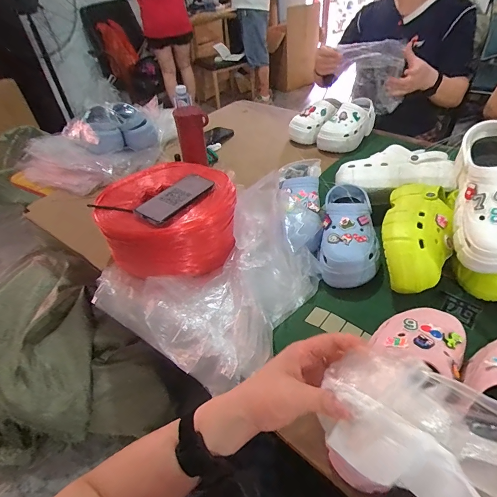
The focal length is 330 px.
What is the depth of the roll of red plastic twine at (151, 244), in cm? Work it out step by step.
Opposite edges: (92, 214), (234, 214)
Physical size ~ 29.9 cm
Size in the image = 234 - 92 = 142 px
Distance from the camera = focal length * physical size / size in the image = 330 * 29.9 / 142 = 69.5 cm
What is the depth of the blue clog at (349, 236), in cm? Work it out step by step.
Opposite edges: (349, 184), (349, 288)
Physical size ~ 21.2 cm
Size in the image = 288 - 184 = 104 px
Distance from the camera = focal length * physical size / size in the image = 330 * 21.2 / 104 = 67.3 cm
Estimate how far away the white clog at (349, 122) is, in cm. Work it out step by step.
Opposite edges: (371, 101), (325, 151)
Physical size ~ 21.6 cm
Size in the image = sqrt((371 - 325)**2 + (151 - 101)**2) = 68 px
Distance from the camera = focal length * physical size / size in the image = 330 * 21.6 / 68 = 104.8 cm
